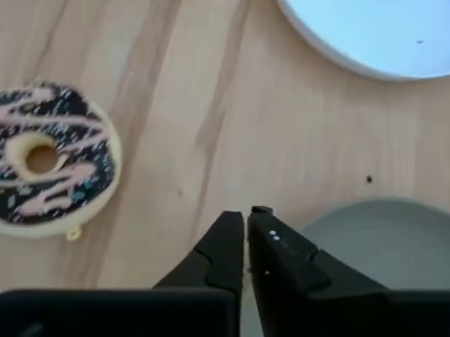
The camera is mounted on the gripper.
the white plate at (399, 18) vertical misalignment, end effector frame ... up by 6.7 cm
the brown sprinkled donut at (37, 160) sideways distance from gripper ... left by 10.4 cm
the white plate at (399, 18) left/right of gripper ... right
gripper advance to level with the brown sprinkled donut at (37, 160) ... 7.4 cm
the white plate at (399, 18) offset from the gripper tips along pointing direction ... 18.3 cm
